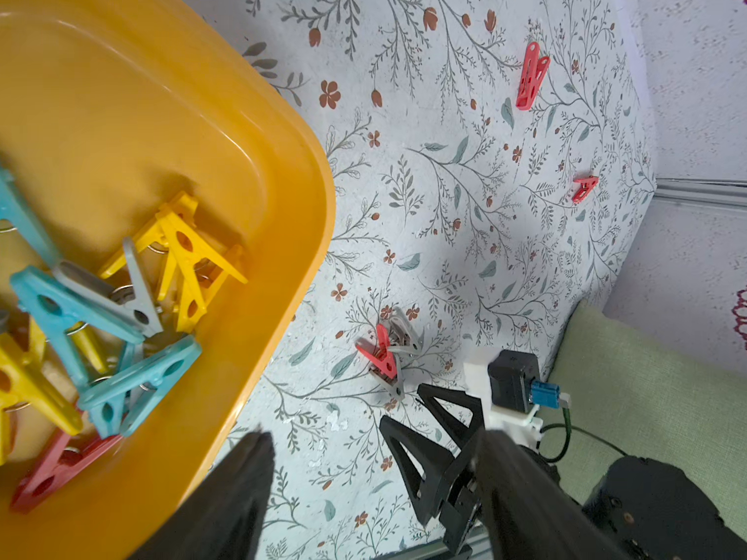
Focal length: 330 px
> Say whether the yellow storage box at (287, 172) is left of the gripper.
Yes.
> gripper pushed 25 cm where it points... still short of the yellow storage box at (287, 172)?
No.
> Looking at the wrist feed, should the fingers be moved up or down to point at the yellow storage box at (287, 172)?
Up.
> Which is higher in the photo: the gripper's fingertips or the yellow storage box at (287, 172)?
The yellow storage box at (287, 172).
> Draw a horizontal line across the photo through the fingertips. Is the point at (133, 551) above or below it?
Below.
